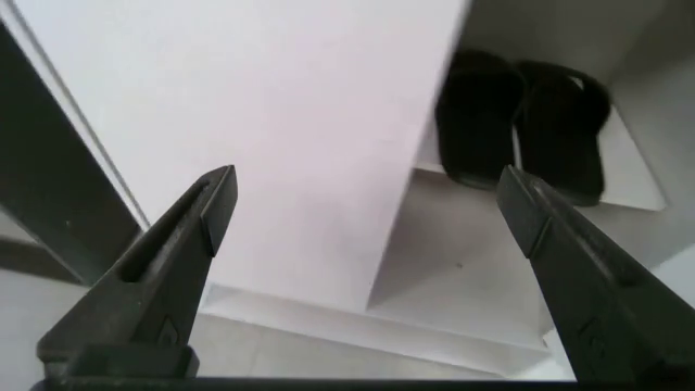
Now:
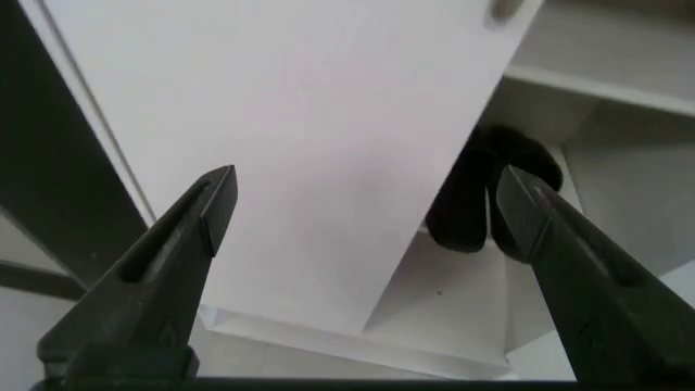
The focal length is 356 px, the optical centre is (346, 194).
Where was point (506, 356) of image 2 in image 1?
[543, 338]
